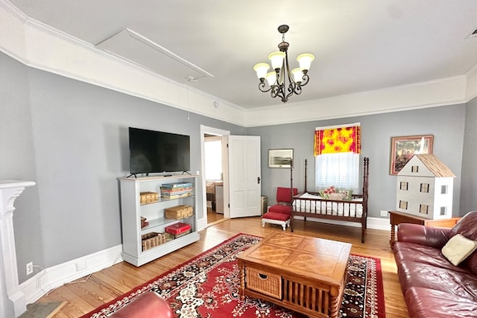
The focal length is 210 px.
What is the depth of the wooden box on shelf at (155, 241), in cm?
324.6
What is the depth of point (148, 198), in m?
3.168
